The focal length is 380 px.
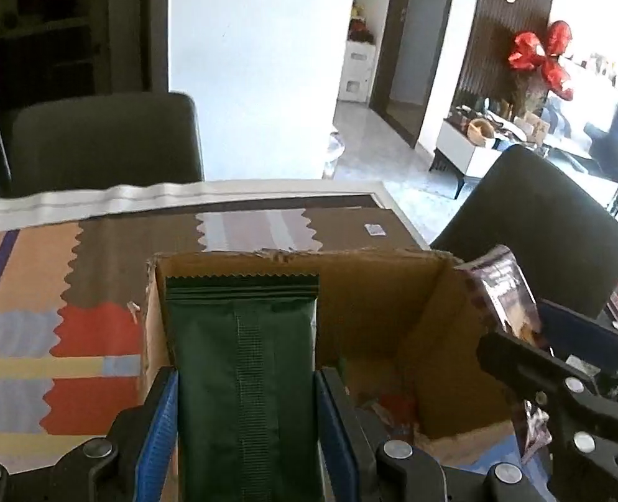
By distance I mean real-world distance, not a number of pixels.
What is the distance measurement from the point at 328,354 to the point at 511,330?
8.95 inches

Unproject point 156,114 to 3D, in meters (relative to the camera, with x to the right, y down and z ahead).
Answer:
(-0.264, -0.252, 0.620)

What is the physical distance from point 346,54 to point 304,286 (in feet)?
11.596

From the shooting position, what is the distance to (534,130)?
2208mm

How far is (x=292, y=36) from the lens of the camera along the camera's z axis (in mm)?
1140

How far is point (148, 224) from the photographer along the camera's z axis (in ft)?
1.609

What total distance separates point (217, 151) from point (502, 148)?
1716 mm

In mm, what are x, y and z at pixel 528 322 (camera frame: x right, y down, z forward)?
(99, 29, 149)

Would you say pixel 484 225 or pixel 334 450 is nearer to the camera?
pixel 334 450

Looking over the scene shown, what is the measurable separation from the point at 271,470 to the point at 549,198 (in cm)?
76.2

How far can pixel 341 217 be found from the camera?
0.580 m

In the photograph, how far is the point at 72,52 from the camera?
228.0 cm

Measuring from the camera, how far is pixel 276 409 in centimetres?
10.8

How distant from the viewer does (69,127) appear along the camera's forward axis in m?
0.569

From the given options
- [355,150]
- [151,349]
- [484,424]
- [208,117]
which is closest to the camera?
[151,349]

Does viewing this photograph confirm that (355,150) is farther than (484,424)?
Yes

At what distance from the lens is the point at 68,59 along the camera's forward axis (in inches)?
90.72

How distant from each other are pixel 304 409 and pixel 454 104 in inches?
103.19

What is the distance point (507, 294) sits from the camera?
145 mm

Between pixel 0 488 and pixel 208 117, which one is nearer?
pixel 0 488

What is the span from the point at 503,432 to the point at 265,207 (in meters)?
0.451

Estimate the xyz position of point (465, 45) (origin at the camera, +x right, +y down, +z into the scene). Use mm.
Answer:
(1038, -1305, 2038)

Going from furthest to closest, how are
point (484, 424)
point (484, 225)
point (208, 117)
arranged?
point (208, 117) → point (484, 225) → point (484, 424)
